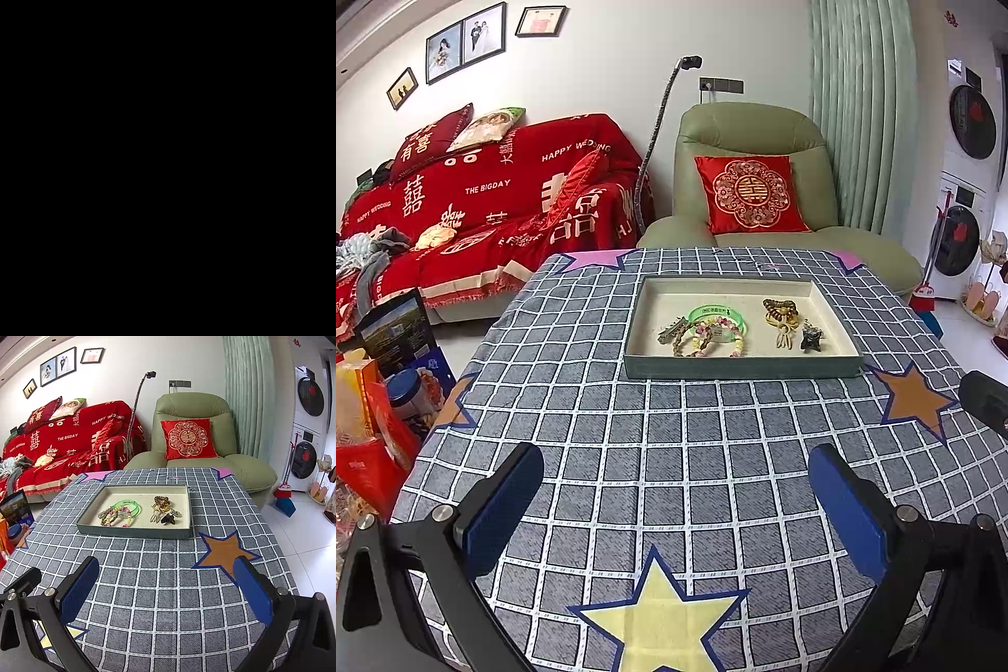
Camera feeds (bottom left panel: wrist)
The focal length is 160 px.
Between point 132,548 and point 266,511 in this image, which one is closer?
point 132,548

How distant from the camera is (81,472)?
1.14 meters

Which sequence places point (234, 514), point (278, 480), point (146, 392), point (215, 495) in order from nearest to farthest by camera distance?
point (234, 514)
point (215, 495)
point (278, 480)
point (146, 392)

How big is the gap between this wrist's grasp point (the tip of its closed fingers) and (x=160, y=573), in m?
0.19

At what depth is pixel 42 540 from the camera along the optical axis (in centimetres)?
35.4

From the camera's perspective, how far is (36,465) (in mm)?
1392

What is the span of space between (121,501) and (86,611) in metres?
0.33

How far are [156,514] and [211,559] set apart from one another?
0.20 meters

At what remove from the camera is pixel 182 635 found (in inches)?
7.30

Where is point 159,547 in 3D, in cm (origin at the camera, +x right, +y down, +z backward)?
(-1.8, 9.7, -34.5)

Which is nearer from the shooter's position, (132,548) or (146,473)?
(132,548)

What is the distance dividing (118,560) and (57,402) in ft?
7.75

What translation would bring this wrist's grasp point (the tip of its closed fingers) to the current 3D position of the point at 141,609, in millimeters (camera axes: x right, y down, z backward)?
(-44, 137, -98)

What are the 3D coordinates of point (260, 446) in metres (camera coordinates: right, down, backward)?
(0.738, -0.469, -1.062)

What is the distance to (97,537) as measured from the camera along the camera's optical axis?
37.2 cm

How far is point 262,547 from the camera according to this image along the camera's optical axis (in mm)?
328

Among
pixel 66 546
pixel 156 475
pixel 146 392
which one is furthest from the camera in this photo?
pixel 146 392

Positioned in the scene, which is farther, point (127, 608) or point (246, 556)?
point (246, 556)

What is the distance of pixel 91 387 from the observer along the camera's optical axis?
1457 mm

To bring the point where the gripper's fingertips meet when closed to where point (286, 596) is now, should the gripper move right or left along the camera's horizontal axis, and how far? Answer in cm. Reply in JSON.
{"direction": "right", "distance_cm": 6.2}

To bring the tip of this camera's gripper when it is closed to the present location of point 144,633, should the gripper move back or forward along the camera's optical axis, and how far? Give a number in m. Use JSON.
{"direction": "forward", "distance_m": 0.062}

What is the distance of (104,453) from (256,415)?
1226 mm

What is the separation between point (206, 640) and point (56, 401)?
2.61 metres

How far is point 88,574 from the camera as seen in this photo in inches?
3.42

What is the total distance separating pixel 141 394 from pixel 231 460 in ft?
4.41

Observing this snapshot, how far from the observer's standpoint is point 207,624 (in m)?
0.20

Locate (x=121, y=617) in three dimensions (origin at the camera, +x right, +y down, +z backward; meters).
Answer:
(-0.079, 0.192, -0.211)
